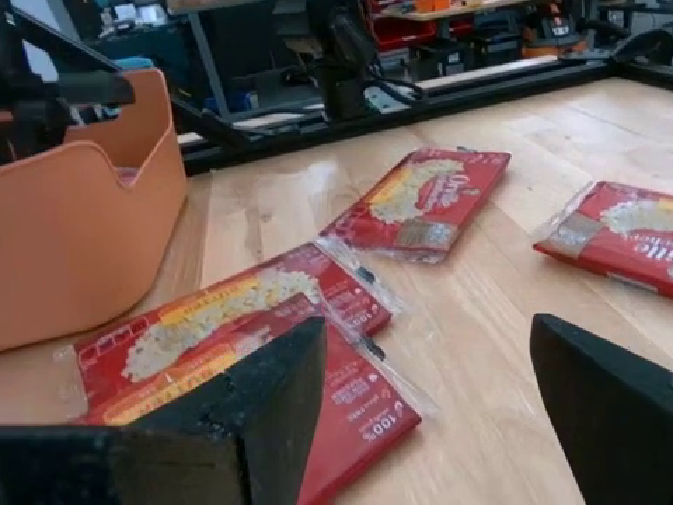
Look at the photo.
**Is the tub located at 52,223 to the gripper's left or to its right?**
left

**What advance is still needed to bring the fingertips level with the tub located at 52,223?**
0.132 m

